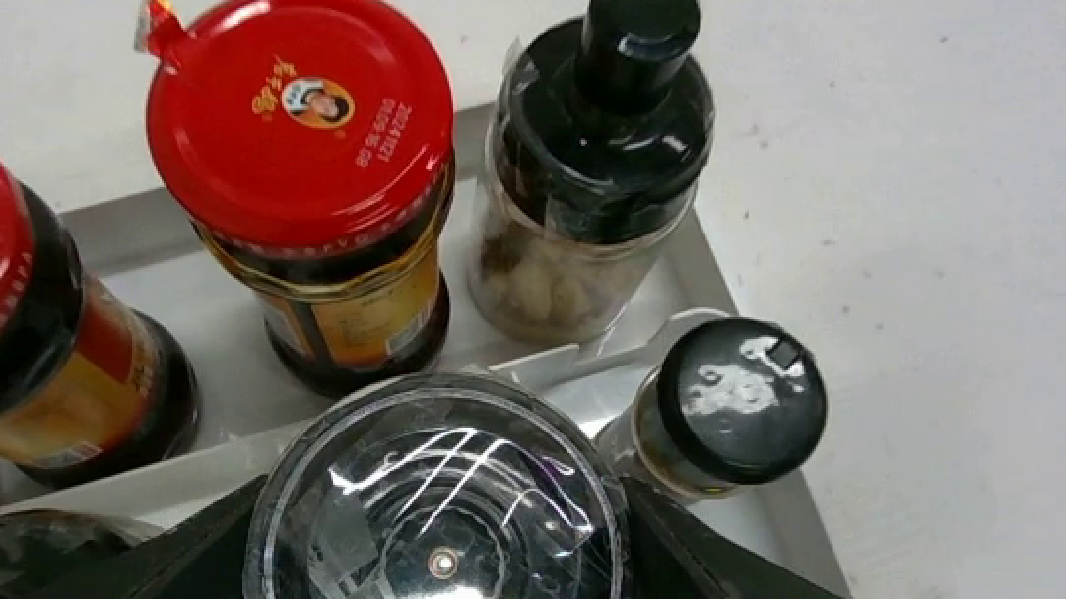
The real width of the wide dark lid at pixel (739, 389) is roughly 4 centimetres.
